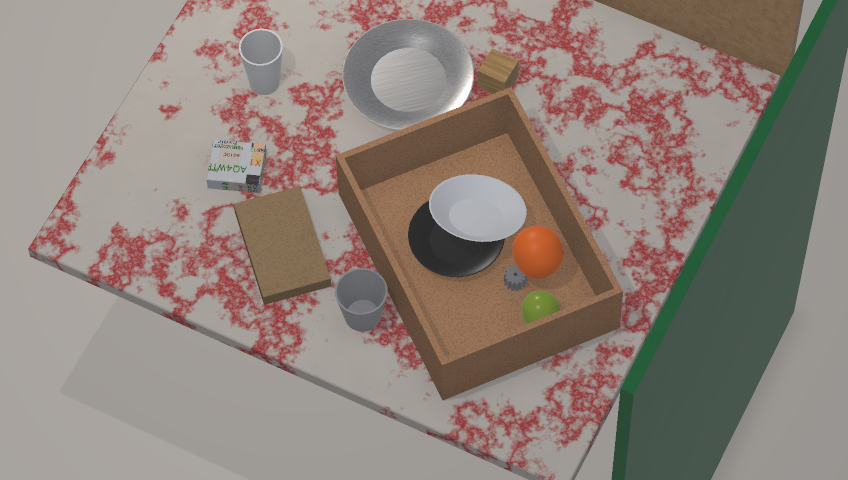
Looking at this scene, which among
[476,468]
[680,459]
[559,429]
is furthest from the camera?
[476,468]

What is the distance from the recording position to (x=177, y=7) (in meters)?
5.847

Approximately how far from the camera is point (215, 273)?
4.675m

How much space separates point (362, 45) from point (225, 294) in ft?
1.620

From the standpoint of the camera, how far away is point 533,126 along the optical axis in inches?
188.87

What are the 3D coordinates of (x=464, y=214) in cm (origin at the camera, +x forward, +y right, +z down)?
(467.1, 6.3, -4.0)

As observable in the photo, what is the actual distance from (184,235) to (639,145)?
73.8 cm

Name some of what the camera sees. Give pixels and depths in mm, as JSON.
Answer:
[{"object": "box", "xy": [236, 166], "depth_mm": 4736}, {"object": "cup", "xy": [262, 60], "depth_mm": 4831}]

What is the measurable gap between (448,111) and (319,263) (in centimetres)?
31.1

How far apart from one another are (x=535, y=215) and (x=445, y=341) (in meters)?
0.264

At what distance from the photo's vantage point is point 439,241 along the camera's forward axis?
4.689 m

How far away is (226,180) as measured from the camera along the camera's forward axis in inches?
185.97

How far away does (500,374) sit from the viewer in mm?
4573

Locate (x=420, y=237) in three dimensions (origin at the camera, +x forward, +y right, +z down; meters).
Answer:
(4.685, -0.005, -0.004)

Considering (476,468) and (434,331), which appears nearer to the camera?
(434,331)

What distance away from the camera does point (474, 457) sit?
5369mm

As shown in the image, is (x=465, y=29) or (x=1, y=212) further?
(x=1, y=212)

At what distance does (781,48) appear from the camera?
4.771 metres
